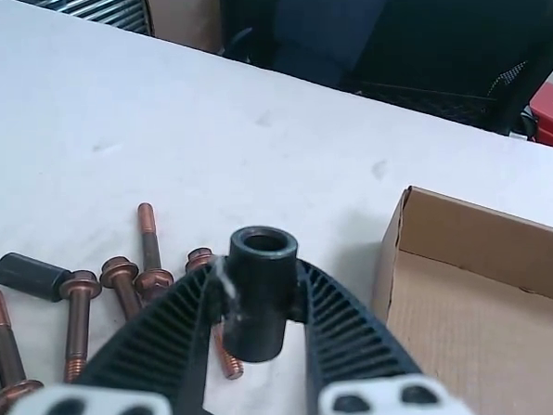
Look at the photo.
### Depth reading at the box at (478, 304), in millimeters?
257

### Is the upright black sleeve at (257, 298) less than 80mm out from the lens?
no

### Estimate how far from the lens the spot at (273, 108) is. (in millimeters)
411

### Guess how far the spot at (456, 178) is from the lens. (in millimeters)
359

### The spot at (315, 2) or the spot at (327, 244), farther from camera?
spot at (315, 2)

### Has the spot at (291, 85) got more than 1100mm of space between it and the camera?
no

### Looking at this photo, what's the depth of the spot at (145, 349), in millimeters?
92

